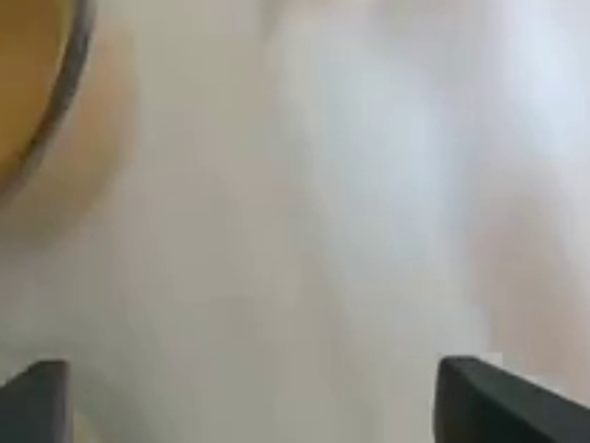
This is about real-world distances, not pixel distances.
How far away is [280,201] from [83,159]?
0.209 ft

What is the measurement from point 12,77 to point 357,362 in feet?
0.501

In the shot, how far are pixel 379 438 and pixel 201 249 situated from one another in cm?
9.8

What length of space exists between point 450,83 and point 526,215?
2.12 inches

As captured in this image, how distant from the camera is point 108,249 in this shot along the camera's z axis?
282 mm

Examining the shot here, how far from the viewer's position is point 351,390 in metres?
0.326

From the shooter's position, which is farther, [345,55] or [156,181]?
[345,55]

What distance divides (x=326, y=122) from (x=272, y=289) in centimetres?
7.9

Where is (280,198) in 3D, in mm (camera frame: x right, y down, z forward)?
(-5, -7, 286)

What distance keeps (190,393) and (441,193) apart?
11.8 cm

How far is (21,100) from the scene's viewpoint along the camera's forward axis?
0.283 metres

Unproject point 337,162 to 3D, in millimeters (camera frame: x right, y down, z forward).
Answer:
(14, -21, 334)

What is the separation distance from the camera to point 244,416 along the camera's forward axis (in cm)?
27.7

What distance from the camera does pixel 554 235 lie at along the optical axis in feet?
1.092

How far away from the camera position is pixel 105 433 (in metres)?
0.275

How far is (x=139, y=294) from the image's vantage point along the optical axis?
280mm

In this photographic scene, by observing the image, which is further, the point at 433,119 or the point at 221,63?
the point at 433,119

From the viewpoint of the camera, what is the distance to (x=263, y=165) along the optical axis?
11.29 inches

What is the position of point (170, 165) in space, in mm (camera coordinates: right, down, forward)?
(-39, -18, 285)

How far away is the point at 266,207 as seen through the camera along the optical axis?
11.23 inches
